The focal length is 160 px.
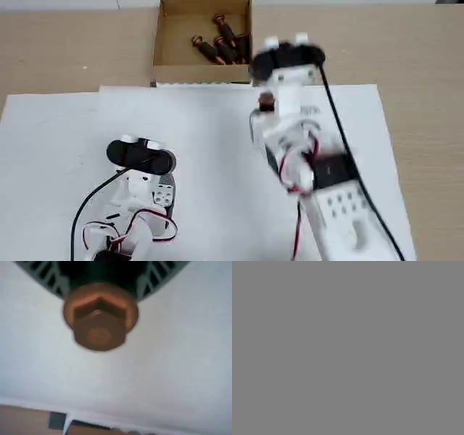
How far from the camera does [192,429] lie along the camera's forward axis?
0.751ft

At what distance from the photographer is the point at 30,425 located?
26.5 centimetres

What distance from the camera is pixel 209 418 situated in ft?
0.759

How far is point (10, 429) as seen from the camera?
26.7cm
